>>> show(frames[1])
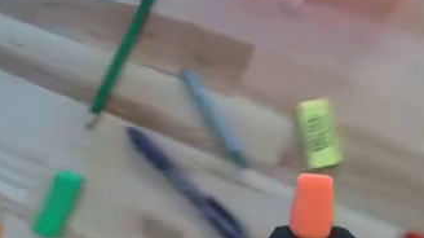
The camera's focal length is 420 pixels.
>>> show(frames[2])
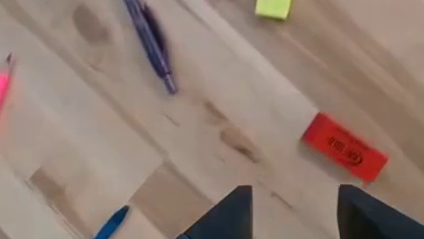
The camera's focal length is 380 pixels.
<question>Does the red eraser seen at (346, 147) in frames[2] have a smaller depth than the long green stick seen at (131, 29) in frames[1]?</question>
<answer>yes</answer>
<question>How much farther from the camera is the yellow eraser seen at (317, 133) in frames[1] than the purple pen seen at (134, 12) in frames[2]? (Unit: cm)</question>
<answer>5.0</answer>
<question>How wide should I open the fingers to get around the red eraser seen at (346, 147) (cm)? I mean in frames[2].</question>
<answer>2.1</answer>
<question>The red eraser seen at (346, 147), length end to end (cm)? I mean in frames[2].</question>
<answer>5.0</answer>
